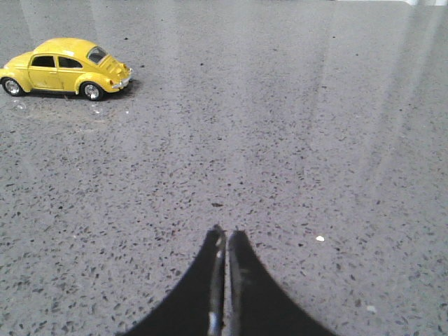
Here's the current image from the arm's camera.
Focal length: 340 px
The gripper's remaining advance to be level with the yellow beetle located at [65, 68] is 192 mm.
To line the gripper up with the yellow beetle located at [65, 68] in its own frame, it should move 129 mm to the left and 43 mm up.
